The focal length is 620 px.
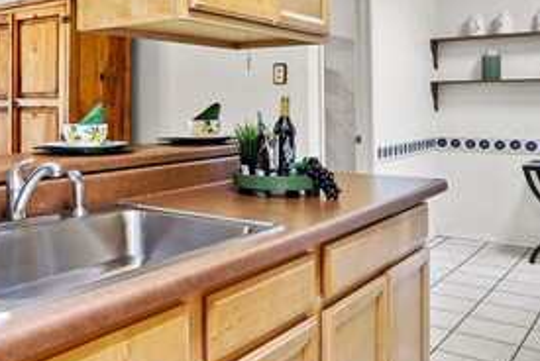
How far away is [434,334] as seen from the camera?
3.43 metres

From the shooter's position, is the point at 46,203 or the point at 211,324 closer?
the point at 211,324

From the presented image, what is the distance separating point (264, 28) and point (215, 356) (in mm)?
1155

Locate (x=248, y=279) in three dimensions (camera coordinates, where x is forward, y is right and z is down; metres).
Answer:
(1.34, -0.05, 0.20)

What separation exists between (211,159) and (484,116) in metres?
3.61

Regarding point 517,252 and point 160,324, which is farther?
point 517,252

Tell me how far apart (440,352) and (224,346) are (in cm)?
216

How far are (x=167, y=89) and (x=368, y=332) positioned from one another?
2.90 meters

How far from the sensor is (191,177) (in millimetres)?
2152

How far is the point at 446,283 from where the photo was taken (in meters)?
4.31

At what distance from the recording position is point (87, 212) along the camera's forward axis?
1617 millimetres

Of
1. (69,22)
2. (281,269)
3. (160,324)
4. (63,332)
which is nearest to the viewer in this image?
(63,332)

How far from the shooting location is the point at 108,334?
3.22 feet

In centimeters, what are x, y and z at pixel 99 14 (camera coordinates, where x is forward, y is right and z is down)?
(180, -52, -51)

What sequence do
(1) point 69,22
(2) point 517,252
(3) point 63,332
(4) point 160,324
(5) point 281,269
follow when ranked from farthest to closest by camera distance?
(2) point 517,252
(1) point 69,22
(5) point 281,269
(4) point 160,324
(3) point 63,332

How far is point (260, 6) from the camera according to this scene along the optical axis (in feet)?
6.38

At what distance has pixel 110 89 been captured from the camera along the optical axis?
4335 mm

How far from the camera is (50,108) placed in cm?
426

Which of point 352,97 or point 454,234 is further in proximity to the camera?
point 454,234

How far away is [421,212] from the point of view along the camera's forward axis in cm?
226

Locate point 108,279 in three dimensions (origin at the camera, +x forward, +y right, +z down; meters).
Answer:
(1.03, -0.27, 0.17)

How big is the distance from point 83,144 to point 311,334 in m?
0.89

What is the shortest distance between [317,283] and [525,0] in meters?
4.23
